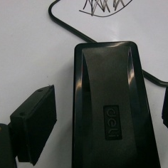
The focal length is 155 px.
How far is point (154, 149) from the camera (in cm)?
8.9
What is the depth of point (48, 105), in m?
0.083
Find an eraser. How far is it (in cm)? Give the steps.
Pixel: (112, 106)
Edges: (73, 106), (148, 106)
Apparent span = 148 - 73 = 75 px
True span ≈ 4.9 cm
Depth = focal length * true span / apparent span = 155 * 4.9 / 75 = 10.1 cm
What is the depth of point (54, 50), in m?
0.157
